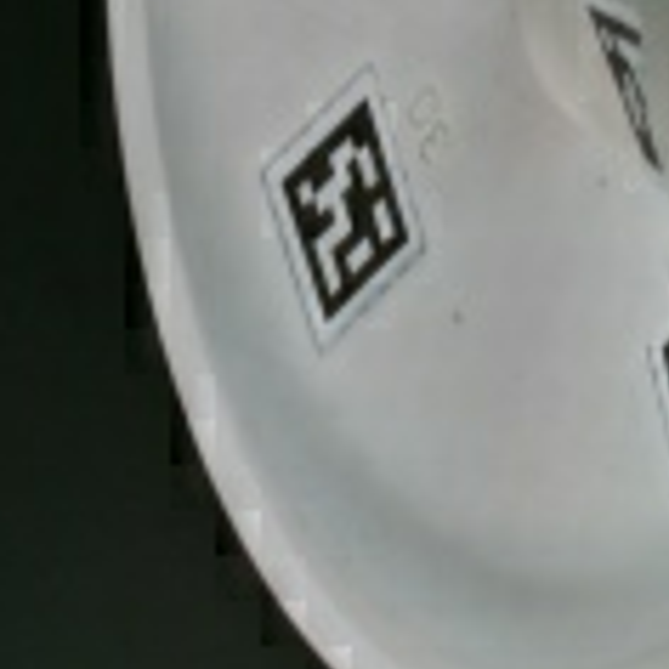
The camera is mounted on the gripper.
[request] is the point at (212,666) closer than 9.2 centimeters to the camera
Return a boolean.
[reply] False
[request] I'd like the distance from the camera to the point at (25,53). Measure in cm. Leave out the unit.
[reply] 17.2
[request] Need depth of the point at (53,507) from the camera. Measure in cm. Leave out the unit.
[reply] 19.0
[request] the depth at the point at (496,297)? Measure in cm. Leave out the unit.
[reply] 19.2
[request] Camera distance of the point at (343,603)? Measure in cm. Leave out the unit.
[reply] 18.7
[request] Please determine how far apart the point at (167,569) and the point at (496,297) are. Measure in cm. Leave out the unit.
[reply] 7.9
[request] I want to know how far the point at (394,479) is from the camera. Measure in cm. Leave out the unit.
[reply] 19.5
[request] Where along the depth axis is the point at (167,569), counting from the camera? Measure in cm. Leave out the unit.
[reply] 19.7
